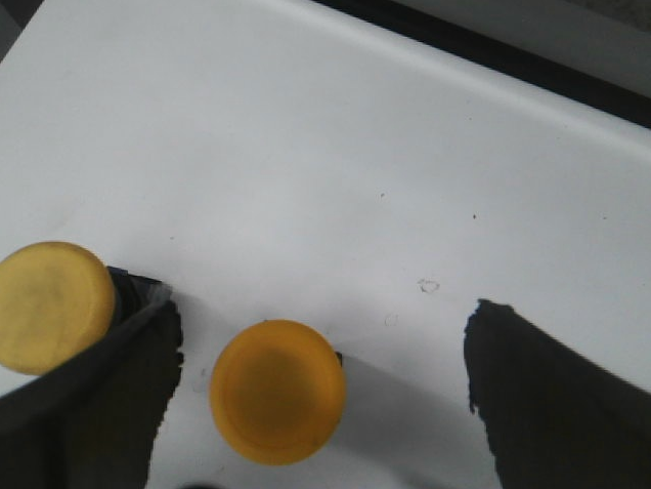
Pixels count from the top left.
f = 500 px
**The spot at pixel (159,185) and the spot at pixel (273,21): distance?
1: 0.107 m
2: 0.625 m
3: 0.193 m
4: 0.347 m**
1

**Find the distance between the spot at pixel (497,115) and the camera.
1: 0.255 m
2: 0.456 m**
1

**How much distance separates the camera from the spot at pixel (273,21)?
1: 0.263 m
2: 0.546 m
3: 1.137 m
4: 0.126 m**
1

**Measure the straight-line distance from the spot at pixel (50,192) to the spot at pixel (237,238).
1: 0.089 m
2: 0.043 m**
1

**What's the distance to the spot at pixel (237,238) from the camera position?
1: 0.144 m
2: 0.232 m**
2

**How much distance separates the camera from the spot at pixel (50,192)?
1: 0.233 m
2: 0.159 m**
1

**Depth estimate for the spot at pixel (397,470), please.
1: 0.971 m
2: 2.076 m
3: 0.454 m
4: 0.212 m**
4

**What is the depth value of the spot at pixel (159,185)?
1: 0.109 m
2: 0.050 m
3: 0.237 m
4: 0.023 m**
3

